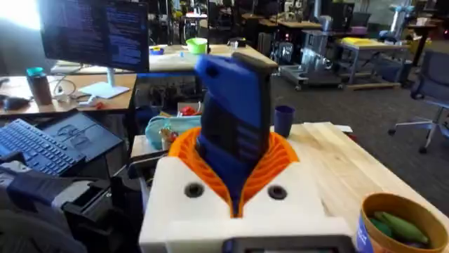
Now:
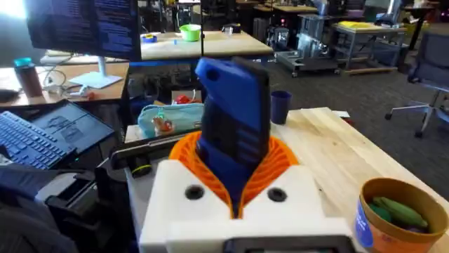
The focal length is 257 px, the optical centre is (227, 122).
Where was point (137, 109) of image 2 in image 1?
[143, 119]
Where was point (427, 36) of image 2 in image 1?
[429, 53]
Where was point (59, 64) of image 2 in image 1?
[70, 74]
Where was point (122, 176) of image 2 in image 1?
[137, 185]
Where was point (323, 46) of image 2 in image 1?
[326, 60]
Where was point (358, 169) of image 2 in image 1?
[359, 184]
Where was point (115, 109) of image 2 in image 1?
[121, 119]
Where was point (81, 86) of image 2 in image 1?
[90, 95]
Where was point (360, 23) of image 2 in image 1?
[363, 40]
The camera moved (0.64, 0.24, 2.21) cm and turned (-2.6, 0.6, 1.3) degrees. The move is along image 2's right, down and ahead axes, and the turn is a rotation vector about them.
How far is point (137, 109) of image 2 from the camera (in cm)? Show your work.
Match in image 1: (143, 119)
Lens distortion: small
Corrected for the turn = (143, 119) rotated by (2.6, -0.6, -1.3) degrees = (140, 109)
Shift in x = 140 − 137 = 3 px, too small to triangulate
Depth by eye ≈ 243.0 cm
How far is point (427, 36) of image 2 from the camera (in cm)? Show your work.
Match in image 1: (429, 53)
Lens distortion: small
Corrected for the turn = (429, 53) rotated by (2.6, -0.6, -1.3) degrees = (426, 36)
Shift in x = 426 − 427 = -1 px, too small to triangulate
Depth by eye ≈ 243.8 cm
